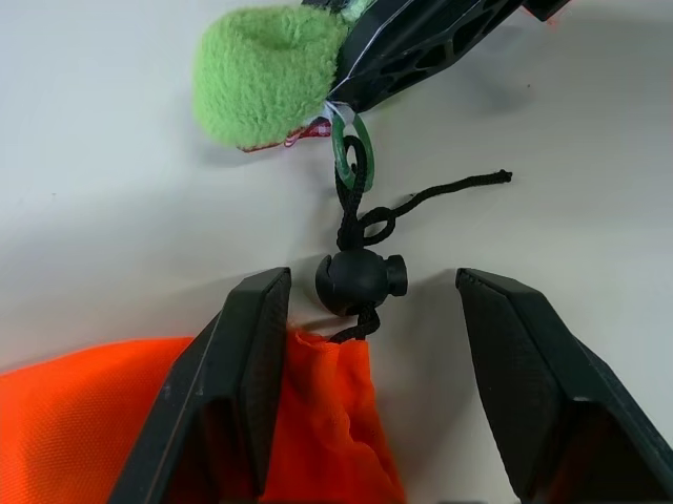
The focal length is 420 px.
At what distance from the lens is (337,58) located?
0.099 meters

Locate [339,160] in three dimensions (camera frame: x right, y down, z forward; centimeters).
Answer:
(0.1, -2.3, 10.2)

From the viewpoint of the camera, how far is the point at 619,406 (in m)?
0.060

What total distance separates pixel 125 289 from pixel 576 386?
9.4 centimetres

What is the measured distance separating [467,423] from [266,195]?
0.075m

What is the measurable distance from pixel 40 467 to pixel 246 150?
0.272 feet

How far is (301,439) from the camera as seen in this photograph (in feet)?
0.284

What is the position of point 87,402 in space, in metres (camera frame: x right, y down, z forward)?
(-0.047, 0.028, 0.077)

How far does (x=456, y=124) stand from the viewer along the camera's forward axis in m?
0.119

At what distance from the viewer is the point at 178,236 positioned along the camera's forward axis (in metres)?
0.106

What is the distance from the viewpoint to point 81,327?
9.3 centimetres

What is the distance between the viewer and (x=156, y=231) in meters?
0.106

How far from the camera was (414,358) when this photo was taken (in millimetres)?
99

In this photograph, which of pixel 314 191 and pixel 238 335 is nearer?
pixel 238 335

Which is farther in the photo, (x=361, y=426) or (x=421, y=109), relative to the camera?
(x=421, y=109)

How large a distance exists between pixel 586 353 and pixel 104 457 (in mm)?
85

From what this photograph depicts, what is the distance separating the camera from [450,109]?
0.120m

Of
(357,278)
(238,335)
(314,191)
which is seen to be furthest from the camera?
(314,191)

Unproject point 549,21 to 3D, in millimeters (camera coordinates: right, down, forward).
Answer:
(67, -74, 130)

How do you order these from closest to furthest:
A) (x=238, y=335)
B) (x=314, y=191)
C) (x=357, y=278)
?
(x=238, y=335) → (x=357, y=278) → (x=314, y=191)

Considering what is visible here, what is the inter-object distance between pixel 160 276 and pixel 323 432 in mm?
53

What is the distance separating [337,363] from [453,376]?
2.8 cm

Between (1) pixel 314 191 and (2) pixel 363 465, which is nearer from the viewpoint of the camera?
(2) pixel 363 465
